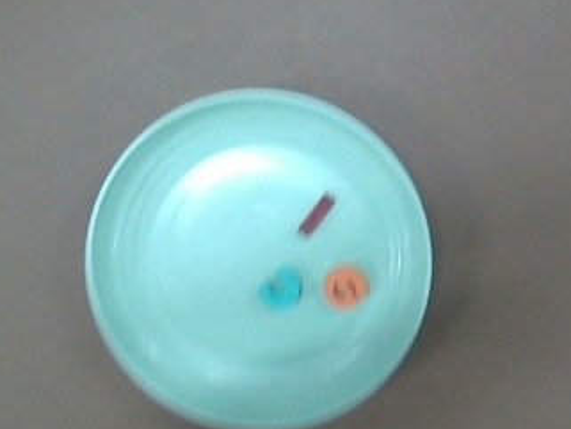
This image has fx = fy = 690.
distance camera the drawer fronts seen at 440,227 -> Can't see any drawer fronts
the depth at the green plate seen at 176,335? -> 42.1 centimetres
